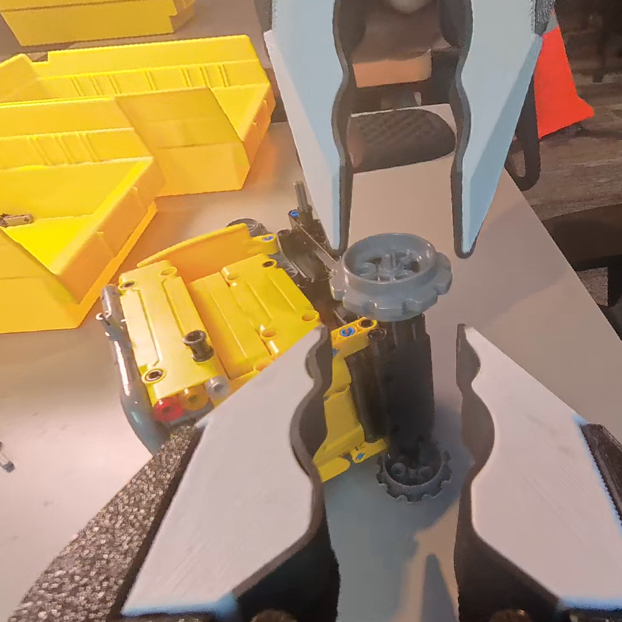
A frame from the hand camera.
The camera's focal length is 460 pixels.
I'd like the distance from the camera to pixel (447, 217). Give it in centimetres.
43.0 centimetres
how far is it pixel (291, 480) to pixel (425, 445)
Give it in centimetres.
13.3 centimetres
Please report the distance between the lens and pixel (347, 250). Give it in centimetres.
15.6 centimetres
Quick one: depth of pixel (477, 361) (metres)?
0.111 metres
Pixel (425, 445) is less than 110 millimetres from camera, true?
no
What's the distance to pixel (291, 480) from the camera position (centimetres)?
8.0 centimetres
